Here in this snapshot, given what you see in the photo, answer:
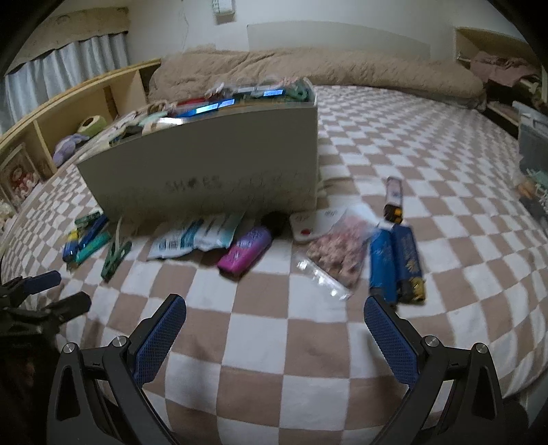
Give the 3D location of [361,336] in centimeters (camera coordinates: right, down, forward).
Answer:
(5.5, 6.5, 11.6)

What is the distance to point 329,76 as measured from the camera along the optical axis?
741 mm

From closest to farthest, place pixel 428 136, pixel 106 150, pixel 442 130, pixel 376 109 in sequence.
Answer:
1. pixel 106 150
2. pixel 428 136
3. pixel 442 130
4. pixel 376 109

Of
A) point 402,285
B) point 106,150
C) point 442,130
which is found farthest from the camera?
point 442,130

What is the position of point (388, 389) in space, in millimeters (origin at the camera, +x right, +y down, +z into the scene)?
(67, 92, 88)

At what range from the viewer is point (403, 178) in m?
0.244

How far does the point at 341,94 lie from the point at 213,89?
1.884ft

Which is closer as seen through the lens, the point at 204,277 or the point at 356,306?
the point at 356,306

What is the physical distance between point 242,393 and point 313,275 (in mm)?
100

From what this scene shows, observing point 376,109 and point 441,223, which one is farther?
point 376,109

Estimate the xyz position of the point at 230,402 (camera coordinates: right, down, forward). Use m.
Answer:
(-0.028, 0.101, 0.096)

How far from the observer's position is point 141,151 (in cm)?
16.5

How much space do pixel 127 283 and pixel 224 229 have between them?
111 millimetres

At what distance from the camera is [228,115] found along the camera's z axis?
0.142 meters

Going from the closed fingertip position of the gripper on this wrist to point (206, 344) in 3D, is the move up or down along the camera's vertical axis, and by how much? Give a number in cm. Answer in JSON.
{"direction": "down", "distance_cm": 3.7}

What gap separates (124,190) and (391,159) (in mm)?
377

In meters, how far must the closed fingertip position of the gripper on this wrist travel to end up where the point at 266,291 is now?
0.024

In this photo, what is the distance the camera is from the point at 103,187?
0.659 feet

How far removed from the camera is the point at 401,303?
0.417 feet

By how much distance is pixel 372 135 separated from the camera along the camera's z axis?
356 mm

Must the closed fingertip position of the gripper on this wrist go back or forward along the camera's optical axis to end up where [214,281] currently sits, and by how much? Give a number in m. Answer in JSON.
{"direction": "forward", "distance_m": 0.031}

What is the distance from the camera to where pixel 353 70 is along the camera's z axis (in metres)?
0.694

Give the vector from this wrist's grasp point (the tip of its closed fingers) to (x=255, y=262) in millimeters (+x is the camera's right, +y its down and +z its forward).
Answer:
(-18, -14, 43)

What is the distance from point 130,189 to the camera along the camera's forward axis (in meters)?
0.202

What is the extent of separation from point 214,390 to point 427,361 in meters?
0.117

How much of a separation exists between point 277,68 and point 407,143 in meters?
0.804
